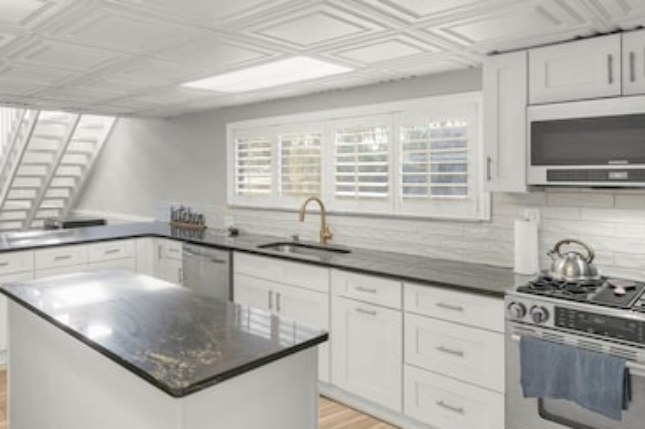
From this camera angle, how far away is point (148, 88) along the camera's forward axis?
12.4 feet

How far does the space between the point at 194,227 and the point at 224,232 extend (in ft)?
1.14

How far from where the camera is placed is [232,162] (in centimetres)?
500

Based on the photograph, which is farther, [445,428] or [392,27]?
[445,428]

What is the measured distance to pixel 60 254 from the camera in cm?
397

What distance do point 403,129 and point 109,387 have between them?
2822 millimetres

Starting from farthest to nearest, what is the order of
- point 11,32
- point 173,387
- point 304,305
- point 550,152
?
point 304,305 → point 550,152 → point 11,32 → point 173,387

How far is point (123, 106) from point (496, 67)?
335 centimetres

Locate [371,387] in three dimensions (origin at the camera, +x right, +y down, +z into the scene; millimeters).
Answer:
(273, 1083, 3331)

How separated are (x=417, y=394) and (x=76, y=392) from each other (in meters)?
1.98

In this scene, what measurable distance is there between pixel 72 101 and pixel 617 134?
4086mm

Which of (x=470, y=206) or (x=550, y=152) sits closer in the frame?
(x=550, y=152)

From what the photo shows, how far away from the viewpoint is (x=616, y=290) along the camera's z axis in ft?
9.40

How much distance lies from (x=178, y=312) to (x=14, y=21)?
157cm

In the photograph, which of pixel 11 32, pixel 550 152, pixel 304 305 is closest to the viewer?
pixel 11 32

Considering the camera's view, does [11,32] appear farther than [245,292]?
No

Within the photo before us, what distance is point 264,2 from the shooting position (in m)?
2.03

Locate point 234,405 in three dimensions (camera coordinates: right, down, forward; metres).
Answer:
(-0.30, 0.63, 1.67)

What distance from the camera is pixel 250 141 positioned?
485cm

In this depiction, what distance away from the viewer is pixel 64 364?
201 cm

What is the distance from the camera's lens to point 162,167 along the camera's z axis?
18.9ft

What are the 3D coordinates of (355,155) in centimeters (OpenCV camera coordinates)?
(24, -49, 412)

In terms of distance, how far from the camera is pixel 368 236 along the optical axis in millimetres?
4124
